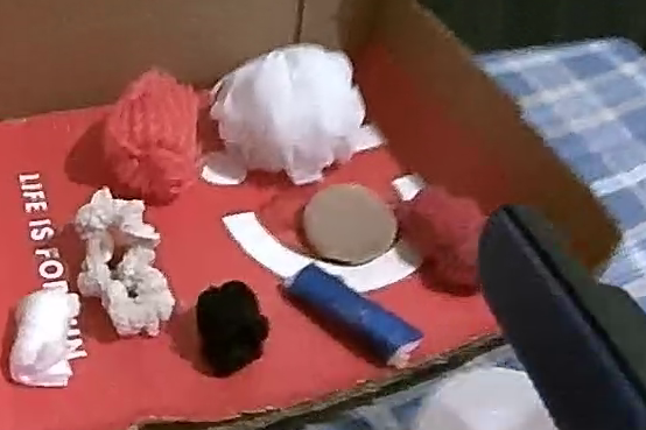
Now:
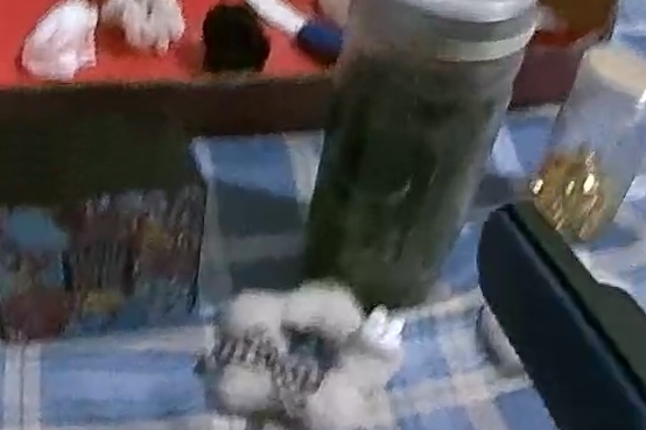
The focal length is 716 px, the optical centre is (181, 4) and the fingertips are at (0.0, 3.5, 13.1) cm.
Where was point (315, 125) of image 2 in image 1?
[322, 418]
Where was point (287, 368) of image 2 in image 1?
out of view
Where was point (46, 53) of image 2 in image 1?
[35, 368]
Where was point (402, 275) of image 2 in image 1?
out of view
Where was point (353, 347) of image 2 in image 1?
out of view
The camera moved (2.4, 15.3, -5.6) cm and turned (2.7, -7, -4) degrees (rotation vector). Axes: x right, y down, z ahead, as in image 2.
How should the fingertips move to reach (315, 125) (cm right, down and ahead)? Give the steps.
Same point in image 1: (322, 418)
Lens distortion: too large to triangulate
Depth ≈ 32.3 cm
Right of the camera ≈ 6.2 cm
Down from the camera ≈ 5.6 cm
From the fingertips = (right, down, depth) − fingertips = (6.2, 5.6, 32.3) − (0.0, 3.5, 13.1) = (6.2, 2.1, 19.2) cm
Would closing now pinch that exact spot? no
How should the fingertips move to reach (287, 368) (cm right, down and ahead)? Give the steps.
Same point in image 1: out of view, so can't triangulate
Depth ≈ 20.1 cm
Right of the camera ≈ 3.3 cm
Down from the camera ≈ 11.3 cm
From the fingertips = (right, down, depth) − fingertips = (3.3, 11.3, 20.1) − (0.0, 3.5, 13.1) = (3.3, 7.8, 7.0) cm
Would closing now pinch that exact spot? no
